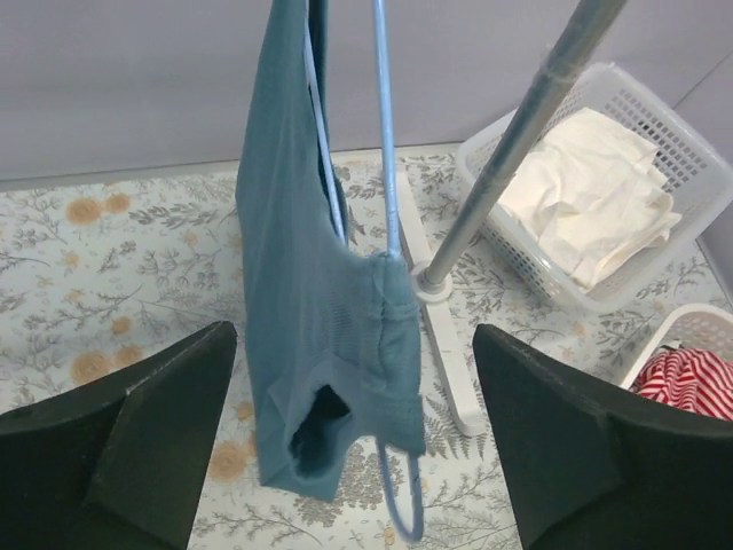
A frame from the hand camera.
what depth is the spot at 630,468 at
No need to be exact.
Approximately 7 cm.
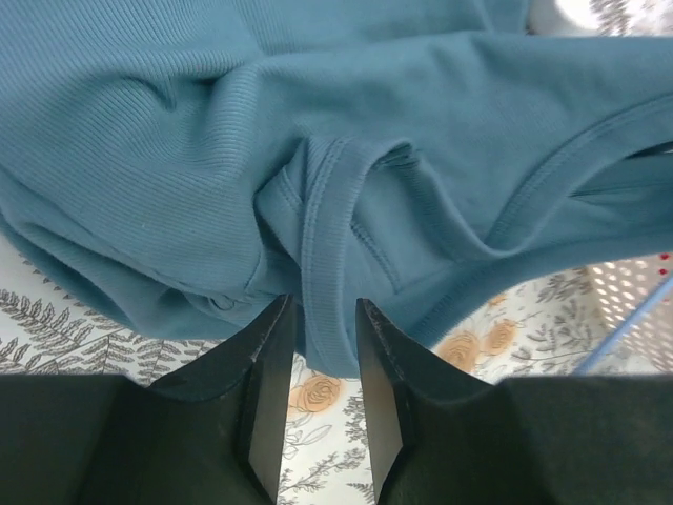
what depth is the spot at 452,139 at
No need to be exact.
Approximately 18 cm.
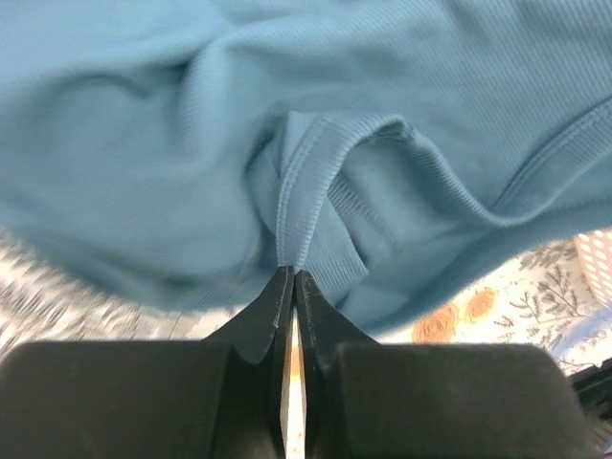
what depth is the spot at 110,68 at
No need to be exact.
Approximately 12 cm.
